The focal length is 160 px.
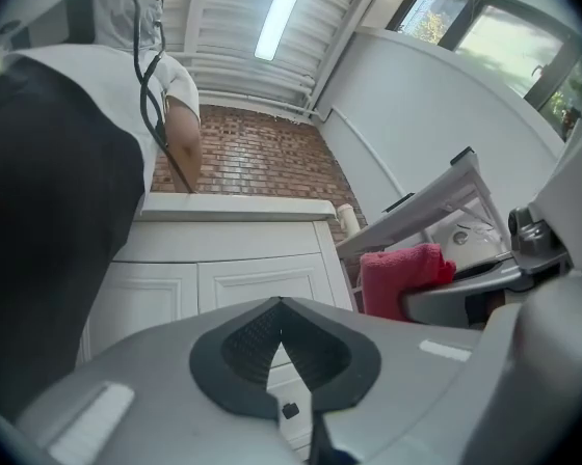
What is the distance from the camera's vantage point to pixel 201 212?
0.981 ft

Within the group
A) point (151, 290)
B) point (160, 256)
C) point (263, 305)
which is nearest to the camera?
point (263, 305)

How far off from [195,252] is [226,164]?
0.946 meters

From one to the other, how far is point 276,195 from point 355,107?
1.302 metres

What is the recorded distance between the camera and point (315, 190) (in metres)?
1.257

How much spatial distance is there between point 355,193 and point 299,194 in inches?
24.11

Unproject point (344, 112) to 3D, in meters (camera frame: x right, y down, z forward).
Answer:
(0.609, -1.311, 1.425)

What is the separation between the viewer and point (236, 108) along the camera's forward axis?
1.427 metres

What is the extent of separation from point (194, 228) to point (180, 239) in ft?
0.128

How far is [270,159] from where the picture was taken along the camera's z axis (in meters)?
1.221

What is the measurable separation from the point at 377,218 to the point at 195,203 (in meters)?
1.319

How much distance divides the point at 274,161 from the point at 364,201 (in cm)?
86.6

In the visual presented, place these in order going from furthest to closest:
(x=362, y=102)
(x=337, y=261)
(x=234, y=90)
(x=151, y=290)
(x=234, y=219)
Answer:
(x=234, y=90) > (x=362, y=102) > (x=337, y=261) > (x=234, y=219) > (x=151, y=290)

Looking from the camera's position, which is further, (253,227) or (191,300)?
(253,227)

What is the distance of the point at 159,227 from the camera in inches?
10.99

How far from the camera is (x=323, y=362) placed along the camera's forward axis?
2.77 inches

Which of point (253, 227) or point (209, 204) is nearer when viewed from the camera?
point (209, 204)

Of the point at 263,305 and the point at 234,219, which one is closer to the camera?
the point at 263,305

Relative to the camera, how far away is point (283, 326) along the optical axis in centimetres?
10.1

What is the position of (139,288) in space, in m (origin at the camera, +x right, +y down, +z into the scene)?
(-0.287, 0.112, 0.220)

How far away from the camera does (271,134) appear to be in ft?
4.600

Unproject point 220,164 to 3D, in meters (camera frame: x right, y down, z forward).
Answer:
(-0.502, -0.489, 1.005)

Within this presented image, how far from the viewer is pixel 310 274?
370 millimetres
